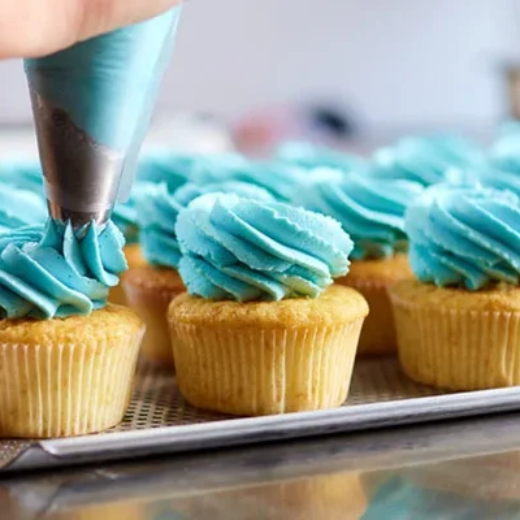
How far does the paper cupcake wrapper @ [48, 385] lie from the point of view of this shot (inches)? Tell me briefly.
Depth: 26.3 inches.
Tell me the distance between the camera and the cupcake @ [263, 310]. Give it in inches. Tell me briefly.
27.3 inches from the camera.
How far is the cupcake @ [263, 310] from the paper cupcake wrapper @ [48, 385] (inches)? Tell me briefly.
Estimated: 3.4 inches.
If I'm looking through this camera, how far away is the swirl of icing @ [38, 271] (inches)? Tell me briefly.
It's roughly 25.9 inches from the lens.
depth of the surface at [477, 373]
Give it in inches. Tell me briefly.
Maybe 28.3 inches.
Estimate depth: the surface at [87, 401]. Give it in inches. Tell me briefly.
Around 26.5 inches.
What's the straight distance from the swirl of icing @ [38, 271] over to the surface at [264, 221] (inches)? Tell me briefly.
Straight line: 3.4 inches.
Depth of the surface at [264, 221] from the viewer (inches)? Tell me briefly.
The surface at [264, 221] sits about 27.0 inches away.
